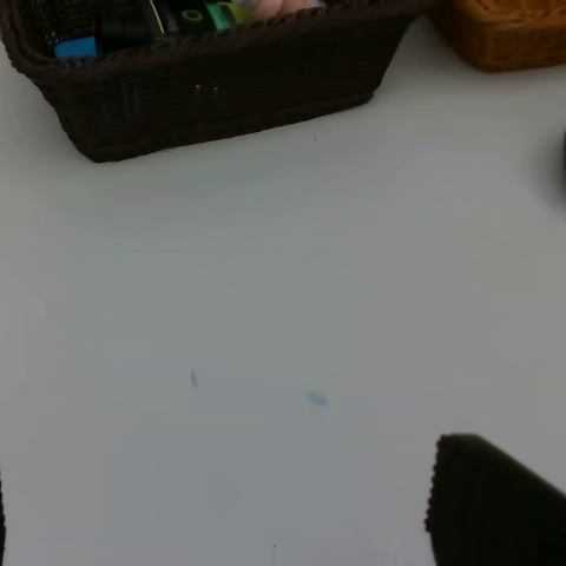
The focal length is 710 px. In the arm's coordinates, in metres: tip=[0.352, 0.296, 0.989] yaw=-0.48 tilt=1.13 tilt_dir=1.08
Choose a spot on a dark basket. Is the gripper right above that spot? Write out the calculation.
Dark basket: pixel (212, 96)
Spot straight below the gripper: below the picture
Error right in the picture ≈ 0.013 m
Error up in the picture ≈ 0.358 m
Picture right, in the arm's axes = (cos(yaw), sin(yaw)) = (cos(-0.48), sin(-0.48)) = (0.887, -0.462)
Picture up, in the arm's axes = (-sin(yaw), cos(yaw)) = (0.462, 0.887)
Move = error right × picture right + error up × picture up = 0.013 × (0.887, -0.462) + 0.358 × (0.462, 0.887) = (0.177, 0.312) m
New position = tip + move = (0.352, 0.296) + (0.177, 0.312) = (0.529, 0.608) m
Distance to move = √(0.177² + 0.312²) = 0.359 m
Lined up (within 0.02 m)? 0.359 ≥ 0.02, so no
